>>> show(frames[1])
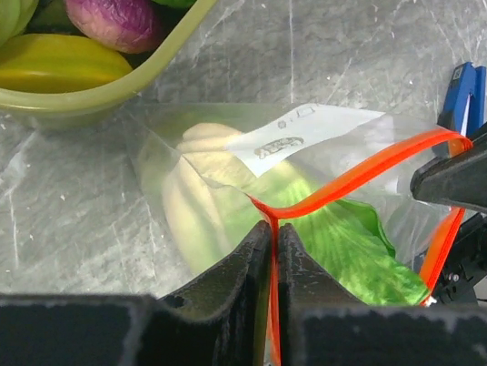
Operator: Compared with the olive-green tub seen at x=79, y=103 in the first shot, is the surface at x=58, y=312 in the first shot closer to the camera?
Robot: yes
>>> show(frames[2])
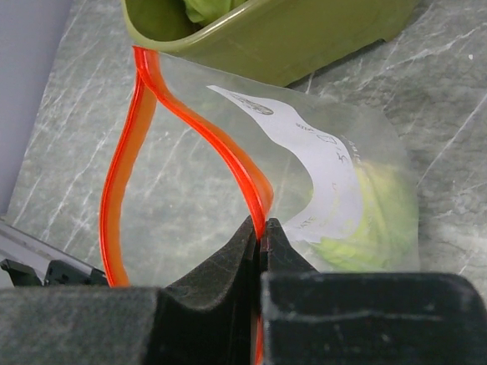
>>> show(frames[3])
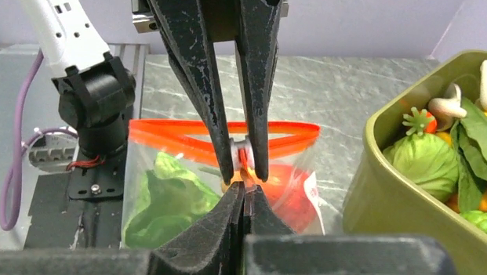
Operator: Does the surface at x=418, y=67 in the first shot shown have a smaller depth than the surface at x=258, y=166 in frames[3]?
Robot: no
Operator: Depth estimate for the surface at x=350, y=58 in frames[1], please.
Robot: about 46.9 cm
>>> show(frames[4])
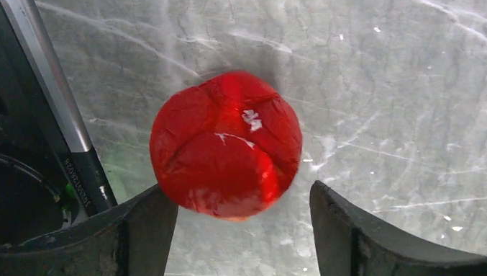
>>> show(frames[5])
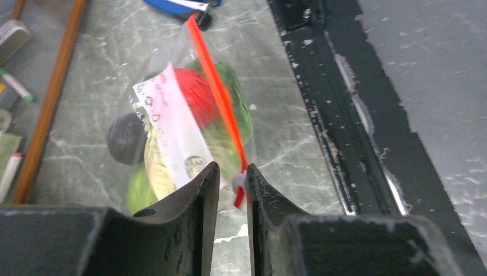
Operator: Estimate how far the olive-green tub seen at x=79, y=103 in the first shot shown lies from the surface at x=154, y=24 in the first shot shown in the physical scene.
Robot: about 13.2 cm
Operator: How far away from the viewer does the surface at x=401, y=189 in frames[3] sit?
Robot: about 31.5 cm
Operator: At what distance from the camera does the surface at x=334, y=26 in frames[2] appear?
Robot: about 31.7 cm
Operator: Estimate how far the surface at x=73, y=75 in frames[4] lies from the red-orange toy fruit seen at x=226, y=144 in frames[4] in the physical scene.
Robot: about 8.7 cm
